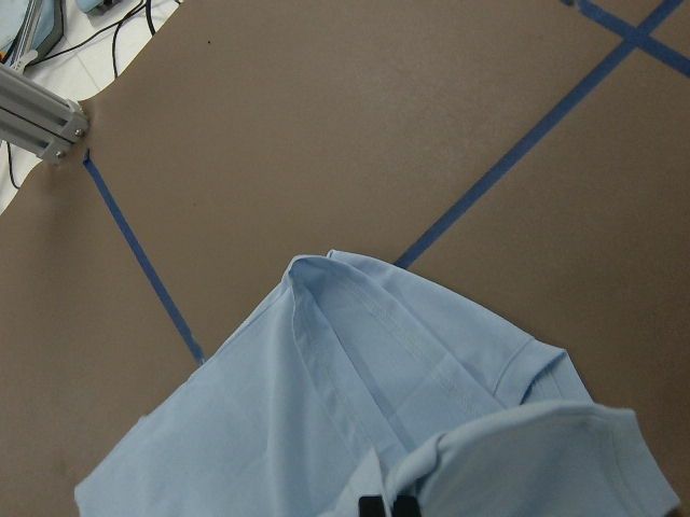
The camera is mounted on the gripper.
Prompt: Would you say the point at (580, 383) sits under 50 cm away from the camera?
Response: yes

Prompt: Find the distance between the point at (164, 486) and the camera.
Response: Roughly 39.8 cm from the viewpoint.

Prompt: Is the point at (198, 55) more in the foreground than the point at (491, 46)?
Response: no

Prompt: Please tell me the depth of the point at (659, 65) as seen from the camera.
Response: I'd say 32.1 cm.

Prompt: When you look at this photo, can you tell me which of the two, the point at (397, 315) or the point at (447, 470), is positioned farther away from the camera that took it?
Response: The point at (397, 315), it's more distant.

